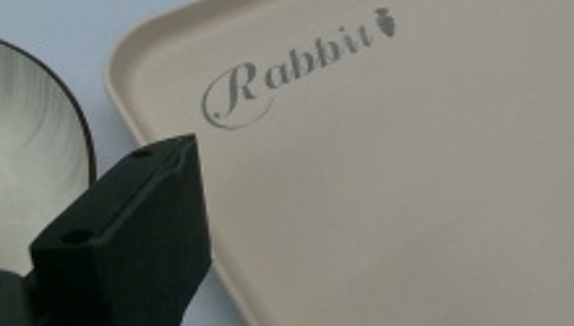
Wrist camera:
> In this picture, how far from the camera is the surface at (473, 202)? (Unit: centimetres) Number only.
20.6
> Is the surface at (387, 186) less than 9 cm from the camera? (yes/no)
no
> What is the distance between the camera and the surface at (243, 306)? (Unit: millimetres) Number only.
177
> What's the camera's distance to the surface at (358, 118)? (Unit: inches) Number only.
9.2
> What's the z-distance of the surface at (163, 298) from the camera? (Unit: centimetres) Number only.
9.1
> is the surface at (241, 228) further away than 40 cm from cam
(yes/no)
no
